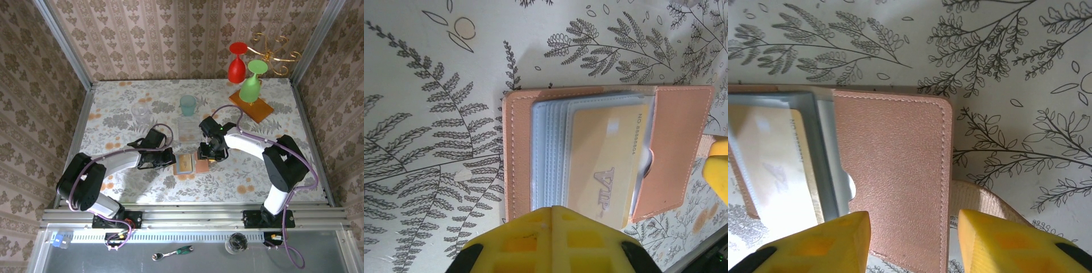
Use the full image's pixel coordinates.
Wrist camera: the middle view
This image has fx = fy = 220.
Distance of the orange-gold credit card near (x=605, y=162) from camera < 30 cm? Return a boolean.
true
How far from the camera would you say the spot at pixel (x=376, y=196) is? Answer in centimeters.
7.9 cm
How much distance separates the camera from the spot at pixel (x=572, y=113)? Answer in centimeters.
10.0 cm
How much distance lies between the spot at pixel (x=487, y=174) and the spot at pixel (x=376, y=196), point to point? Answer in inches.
1.6 in
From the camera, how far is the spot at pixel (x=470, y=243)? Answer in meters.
0.065 m
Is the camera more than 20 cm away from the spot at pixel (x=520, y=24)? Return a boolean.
false
